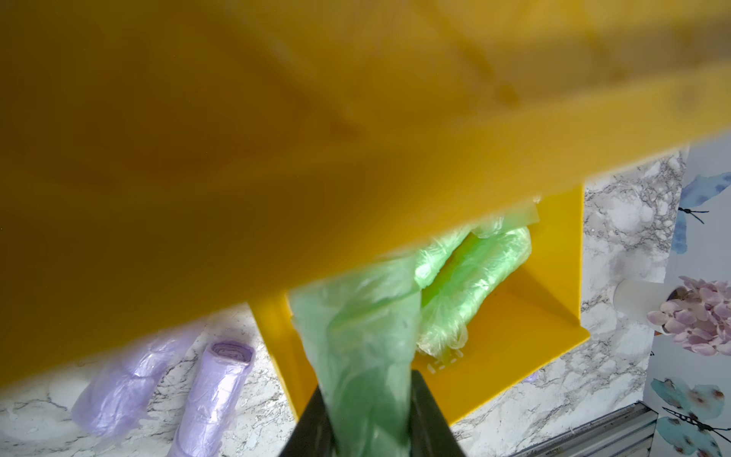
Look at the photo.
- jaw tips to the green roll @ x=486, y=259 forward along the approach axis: 8cm.
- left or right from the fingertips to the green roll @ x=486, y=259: Right.
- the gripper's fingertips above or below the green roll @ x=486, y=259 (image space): Below.
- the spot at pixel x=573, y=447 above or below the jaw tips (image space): Below.
